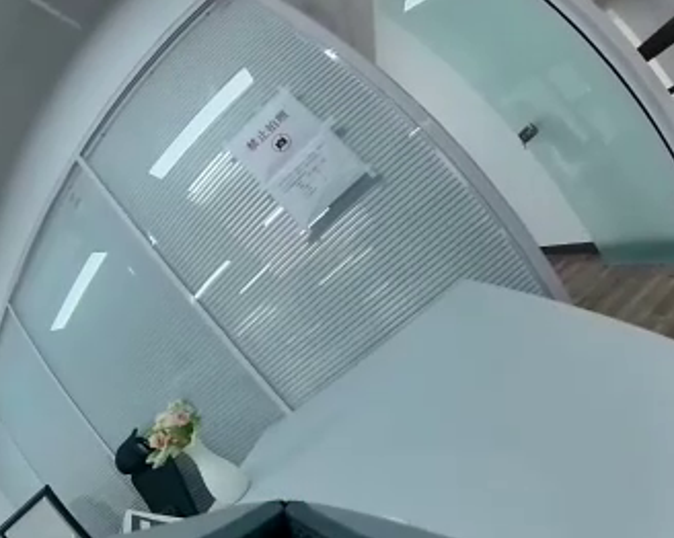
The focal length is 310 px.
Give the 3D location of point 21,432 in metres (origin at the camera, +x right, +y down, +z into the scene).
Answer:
(-2.463, 1.109, 1.454)

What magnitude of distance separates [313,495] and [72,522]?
58.04 inches

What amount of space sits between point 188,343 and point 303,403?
58.3 centimetres

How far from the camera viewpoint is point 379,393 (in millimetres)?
701

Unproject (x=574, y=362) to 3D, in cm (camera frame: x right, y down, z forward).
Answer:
(28.7, 9.3, 32.0)

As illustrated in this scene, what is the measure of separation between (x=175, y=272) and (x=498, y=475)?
52.84 inches

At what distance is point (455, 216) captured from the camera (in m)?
1.121

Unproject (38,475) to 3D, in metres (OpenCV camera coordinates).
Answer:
(-2.442, 1.524, 1.447)

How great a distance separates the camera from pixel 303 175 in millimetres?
1181

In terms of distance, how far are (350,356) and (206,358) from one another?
2.079 feet

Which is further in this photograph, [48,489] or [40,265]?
[40,265]

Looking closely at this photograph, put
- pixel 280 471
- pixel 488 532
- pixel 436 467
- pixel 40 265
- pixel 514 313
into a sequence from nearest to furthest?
pixel 488 532
pixel 436 467
pixel 514 313
pixel 280 471
pixel 40 265

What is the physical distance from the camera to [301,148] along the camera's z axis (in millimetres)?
1181

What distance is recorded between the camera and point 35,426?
1425 millimetres

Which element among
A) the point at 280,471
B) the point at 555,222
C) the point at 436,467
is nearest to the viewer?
the point at 436,467

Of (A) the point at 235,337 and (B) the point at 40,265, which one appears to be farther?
(B) the point at 40,265

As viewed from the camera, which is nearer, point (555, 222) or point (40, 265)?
point (40, 265)

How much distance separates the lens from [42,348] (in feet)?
4.551

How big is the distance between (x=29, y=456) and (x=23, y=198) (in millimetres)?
2018

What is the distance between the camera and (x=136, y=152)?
4.217ft

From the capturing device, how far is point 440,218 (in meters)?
1.128

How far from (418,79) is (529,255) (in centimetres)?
157.3

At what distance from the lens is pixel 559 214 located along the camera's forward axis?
2003 millimetres
